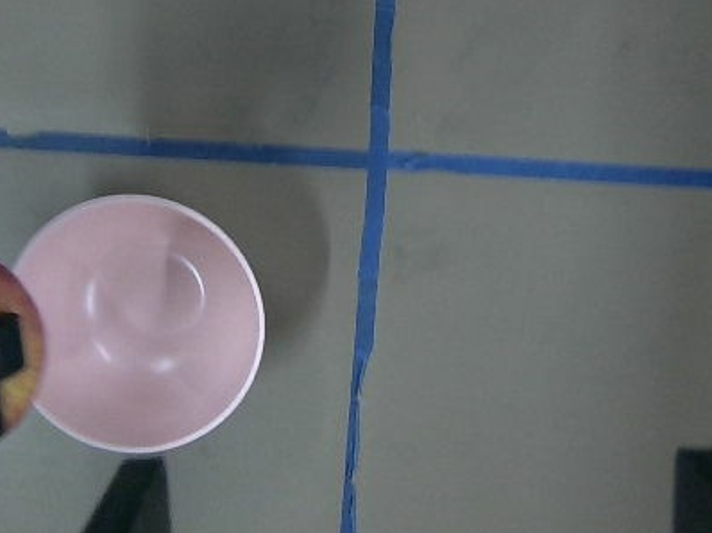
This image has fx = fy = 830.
Align with the bowl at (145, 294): left or right? Left.
What's the approach distance from the fingertips to the bowl? Answer in mm. Approx. 265 mm.
